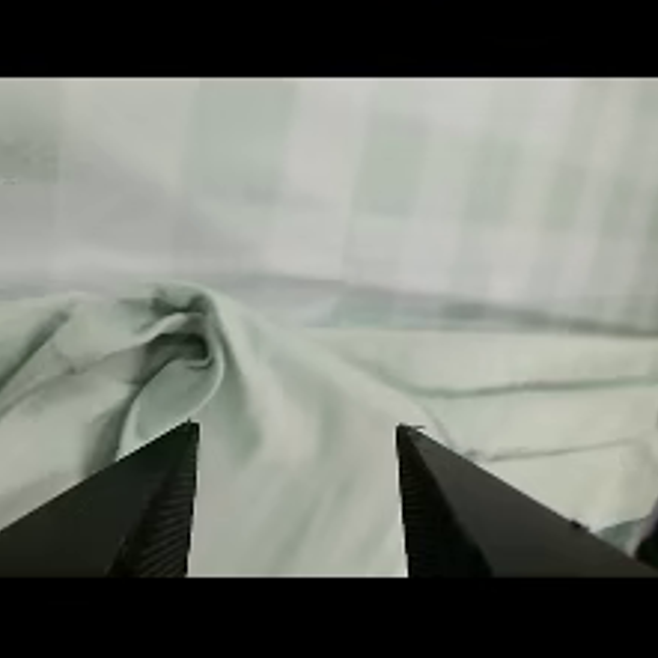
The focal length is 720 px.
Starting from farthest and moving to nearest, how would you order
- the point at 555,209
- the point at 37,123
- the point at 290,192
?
the point at 555,209 > the point at 290,192 > the point at 37,123

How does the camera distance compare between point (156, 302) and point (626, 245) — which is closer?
point (156, 302)

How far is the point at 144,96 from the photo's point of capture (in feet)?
0.648

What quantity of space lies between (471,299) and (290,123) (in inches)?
6.04

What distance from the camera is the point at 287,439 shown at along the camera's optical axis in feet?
0.933

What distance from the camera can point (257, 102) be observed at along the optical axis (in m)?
0.226

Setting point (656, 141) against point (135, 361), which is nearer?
point (135, 361)

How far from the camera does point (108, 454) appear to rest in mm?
223

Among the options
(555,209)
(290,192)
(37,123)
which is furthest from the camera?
(555,209)

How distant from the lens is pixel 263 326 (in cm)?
25.6

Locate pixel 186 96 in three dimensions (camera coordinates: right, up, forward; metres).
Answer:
(-0.041, 0.067, 0.207)

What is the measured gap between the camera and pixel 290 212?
0.824ft

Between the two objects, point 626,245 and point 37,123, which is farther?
point 626,245

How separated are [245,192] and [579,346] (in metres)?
0.304

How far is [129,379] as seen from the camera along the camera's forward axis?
22.2 cm

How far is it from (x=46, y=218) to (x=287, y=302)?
9.8cm

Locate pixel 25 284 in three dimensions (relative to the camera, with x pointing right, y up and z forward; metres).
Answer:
(-0.081, 0.012, 0.190)

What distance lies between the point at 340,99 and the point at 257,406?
0.376 ft

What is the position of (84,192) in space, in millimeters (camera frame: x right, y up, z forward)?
(-67, 37, 194)

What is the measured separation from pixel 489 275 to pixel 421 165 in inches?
3.47

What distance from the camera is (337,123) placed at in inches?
10.00

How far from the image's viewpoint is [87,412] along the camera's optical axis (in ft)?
0.700

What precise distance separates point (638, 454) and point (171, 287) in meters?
0.520
